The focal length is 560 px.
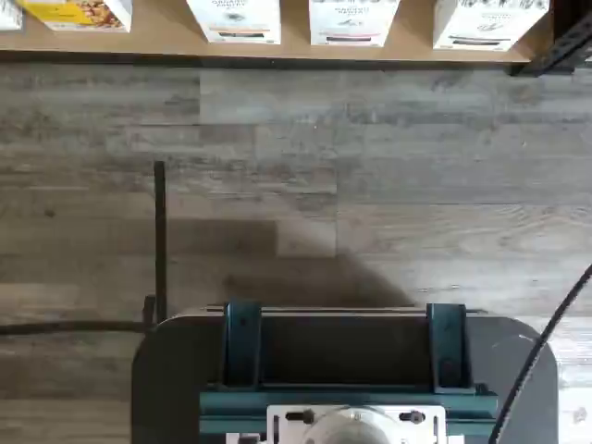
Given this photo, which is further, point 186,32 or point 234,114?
point 234,114

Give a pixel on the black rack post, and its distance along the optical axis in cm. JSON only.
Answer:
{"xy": [566, 42], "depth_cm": 81.8}

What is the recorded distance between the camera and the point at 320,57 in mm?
926

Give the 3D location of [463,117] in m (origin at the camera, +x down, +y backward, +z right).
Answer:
(-0.201, -0.988, 0.282)

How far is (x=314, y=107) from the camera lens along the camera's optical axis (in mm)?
996

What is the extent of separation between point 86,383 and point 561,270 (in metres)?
0.864

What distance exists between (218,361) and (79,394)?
49.9 centimetres

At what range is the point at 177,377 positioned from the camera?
637 millimetres

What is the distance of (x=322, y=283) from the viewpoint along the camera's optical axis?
992 mm

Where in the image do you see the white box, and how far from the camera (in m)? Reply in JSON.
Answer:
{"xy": [489, 23], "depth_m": 0.794}

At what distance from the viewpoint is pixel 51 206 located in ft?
3.311

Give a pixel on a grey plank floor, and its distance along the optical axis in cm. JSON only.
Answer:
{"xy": [371, 156], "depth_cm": 99.2}

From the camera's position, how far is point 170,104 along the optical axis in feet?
3.295

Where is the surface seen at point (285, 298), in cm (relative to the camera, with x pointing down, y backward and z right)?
(11.8, -99.5, -3.3)

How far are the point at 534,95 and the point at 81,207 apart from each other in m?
0.827

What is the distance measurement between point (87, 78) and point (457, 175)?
2.243ft

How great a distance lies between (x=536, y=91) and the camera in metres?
0.987

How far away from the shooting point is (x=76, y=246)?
3.304 ft

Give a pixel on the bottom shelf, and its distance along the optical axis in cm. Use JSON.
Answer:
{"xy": [277, 47], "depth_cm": 92.7}

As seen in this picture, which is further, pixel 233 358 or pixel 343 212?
pixel 343 212

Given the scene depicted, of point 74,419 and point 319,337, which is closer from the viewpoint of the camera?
point 319,337
